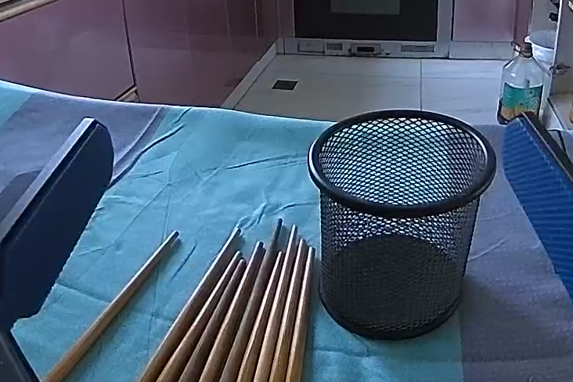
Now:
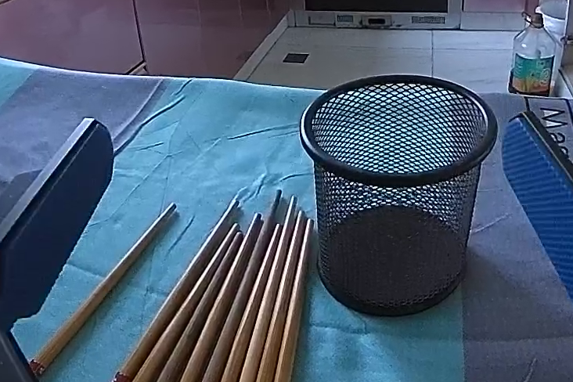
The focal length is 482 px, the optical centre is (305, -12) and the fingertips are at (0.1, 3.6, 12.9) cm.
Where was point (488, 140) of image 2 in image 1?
[487, 174]
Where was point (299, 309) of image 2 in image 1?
[303, 334]
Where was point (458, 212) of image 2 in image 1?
[457, 241]
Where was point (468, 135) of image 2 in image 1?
[468, 168]
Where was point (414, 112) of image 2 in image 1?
[415, 145]
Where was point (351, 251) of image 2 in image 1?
[353, 278]
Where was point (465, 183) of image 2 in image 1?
[464, 214]
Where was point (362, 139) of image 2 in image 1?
[362, 170]
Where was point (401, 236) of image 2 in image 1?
[402, 264]
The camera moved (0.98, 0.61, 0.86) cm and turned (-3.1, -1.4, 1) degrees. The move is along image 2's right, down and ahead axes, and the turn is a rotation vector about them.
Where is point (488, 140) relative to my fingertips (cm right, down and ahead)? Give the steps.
Same point in image 1: (487, 174)
Lens distortion: too large to triangulate
Estimated depth ≈ 18.3 cm
Right of the camera ≈ 7.6 cm
Down from the camera ≈ 6.3 cm
Offset = (right, down, depth) − fingertips = (7.6, 6.3, 18.3) − (0.1, 3.6, 12.9) = (7.5, 2.7, 5.4) cm
Between the fingers? no
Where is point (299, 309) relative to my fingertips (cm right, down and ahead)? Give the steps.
Same point in image 1: (303, 334)
Lens distortion: too large to triangulate
Estimated depth ≈ 20.1 cm
Right of the camera ≈ -0.3 cm
Down from the camera ≈ 15.9 cm
Offset = (right, down, depth) − fingertips = (-0.3, 15.9, 20.1) − (0.1, 3.6, 12.9) = (-0.4, 12.3, 7.2) cm
Between the fingers? no
